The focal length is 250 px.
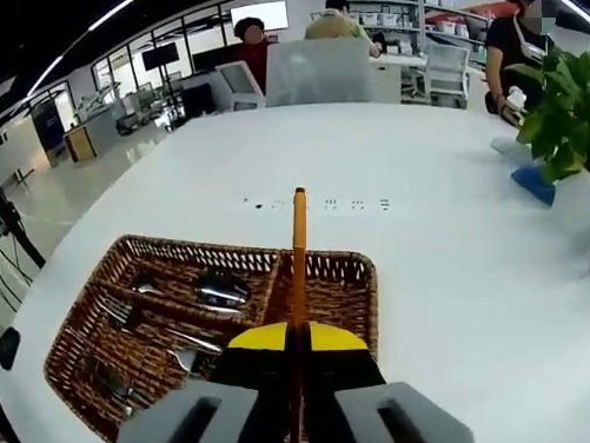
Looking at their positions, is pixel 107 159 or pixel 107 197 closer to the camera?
pixel 107 197

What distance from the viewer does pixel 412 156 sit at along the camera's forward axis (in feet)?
1.56

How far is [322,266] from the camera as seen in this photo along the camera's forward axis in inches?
10.24

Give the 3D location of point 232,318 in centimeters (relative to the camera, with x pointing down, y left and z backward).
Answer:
(8.8, 5.6, -20.7)

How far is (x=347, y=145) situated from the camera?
53.6cm

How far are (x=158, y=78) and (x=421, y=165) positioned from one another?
5.81m

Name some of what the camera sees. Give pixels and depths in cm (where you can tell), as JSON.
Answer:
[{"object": "thin orange-handled utensil", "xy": [299, 246]}, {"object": "white tabletop", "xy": [469, 291], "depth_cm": 23.6}, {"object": "wicker basket", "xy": [80, 344]}]

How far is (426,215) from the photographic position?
34.2 cm

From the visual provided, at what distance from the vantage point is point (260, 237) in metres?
0.35

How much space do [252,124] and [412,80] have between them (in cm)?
258.1

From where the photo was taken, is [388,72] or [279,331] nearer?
[279,331]

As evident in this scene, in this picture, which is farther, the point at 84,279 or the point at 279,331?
the point at 84,279

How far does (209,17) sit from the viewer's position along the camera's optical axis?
367.4 centimetres

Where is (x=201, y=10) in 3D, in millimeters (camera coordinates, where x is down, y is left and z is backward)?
(-4444, 1969, -3531)

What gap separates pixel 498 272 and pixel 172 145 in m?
0.87

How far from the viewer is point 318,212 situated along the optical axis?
37.6cm

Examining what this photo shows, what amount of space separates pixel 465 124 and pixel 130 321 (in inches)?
36.86

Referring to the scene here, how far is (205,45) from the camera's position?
13.287ft
